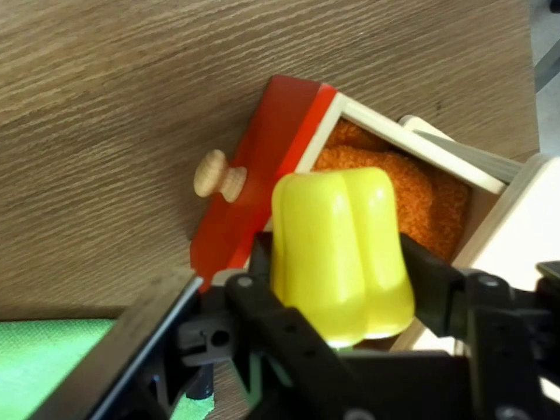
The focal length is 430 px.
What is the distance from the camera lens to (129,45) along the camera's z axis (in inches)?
8.74

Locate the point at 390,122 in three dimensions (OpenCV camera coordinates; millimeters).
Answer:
(43, -34, 171)

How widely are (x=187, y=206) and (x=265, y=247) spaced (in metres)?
0.129

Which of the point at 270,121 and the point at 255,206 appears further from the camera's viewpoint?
the point at 270,121

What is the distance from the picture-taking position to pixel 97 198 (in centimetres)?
24.8

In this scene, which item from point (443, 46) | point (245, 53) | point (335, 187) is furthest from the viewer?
point (443, 46)

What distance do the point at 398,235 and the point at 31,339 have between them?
23.5 centimetres

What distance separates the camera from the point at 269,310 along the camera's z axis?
105 millimetres

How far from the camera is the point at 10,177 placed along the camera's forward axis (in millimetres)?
231

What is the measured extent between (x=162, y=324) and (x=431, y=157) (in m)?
0.130

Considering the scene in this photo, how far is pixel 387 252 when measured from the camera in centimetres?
14.6

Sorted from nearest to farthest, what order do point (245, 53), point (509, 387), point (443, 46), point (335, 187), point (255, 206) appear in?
1. point (509, 387)
2. point (335, 187)
3. point (255, 206)
4. point (245, 53)
5. point (443, 46)

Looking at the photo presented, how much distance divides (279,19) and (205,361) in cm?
18.9

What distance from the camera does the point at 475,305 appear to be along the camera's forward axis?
0.112 meters

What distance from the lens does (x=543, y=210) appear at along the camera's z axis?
17.8cm

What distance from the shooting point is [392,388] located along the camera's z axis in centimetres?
8.8

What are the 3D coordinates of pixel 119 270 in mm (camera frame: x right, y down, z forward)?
(-102, 39, 269)

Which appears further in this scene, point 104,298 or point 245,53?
point 104,298

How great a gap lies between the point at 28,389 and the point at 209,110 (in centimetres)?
21.6

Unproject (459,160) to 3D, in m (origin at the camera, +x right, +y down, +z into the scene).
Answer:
(0.075, -0.021, 0.182)

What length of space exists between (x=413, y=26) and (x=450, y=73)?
39 mm

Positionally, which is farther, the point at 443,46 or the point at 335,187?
the point at 443,46

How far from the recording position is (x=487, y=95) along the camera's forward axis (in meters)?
0.283
